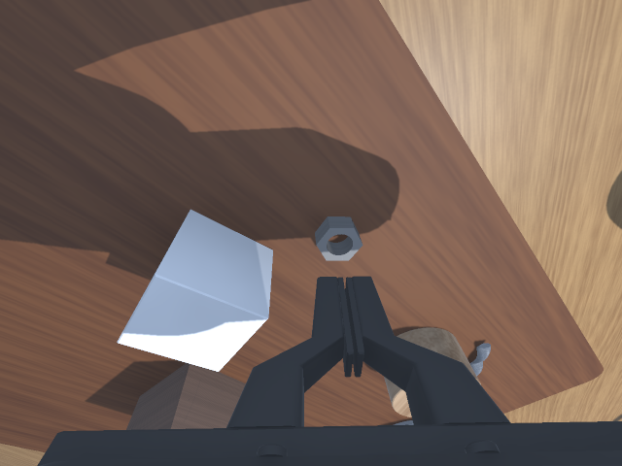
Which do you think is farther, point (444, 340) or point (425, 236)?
point (444, 340)

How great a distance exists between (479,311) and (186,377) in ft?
0.533

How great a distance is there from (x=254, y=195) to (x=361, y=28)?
0.062m

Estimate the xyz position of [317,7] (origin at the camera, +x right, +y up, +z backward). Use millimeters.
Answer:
(2, 60, -77)

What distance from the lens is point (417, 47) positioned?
8.4cm

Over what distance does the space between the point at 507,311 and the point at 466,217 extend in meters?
0.075

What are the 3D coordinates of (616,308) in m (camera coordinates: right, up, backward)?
(0.173, -0.043, -0.163)

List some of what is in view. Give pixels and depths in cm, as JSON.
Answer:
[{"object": "block", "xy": [203, 296], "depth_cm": 8.5}, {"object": "cube", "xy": [188, 401], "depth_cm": 14.9}, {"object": "nut", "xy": [339, 248], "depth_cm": 11.9}]

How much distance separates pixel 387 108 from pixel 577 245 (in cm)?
11.6

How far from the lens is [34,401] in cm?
17.8

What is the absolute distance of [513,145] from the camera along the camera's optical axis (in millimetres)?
103

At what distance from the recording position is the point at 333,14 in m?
0.078

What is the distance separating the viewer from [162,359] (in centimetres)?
16.2

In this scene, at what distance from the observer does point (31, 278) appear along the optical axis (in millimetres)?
123

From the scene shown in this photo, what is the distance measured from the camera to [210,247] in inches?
3.95

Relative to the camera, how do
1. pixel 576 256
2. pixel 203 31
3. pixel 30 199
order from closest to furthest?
pixel 203 31 → pixel 30 199 → pixel 576 256

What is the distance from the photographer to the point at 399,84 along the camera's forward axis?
0.089 m

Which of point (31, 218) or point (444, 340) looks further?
point (444, 340)
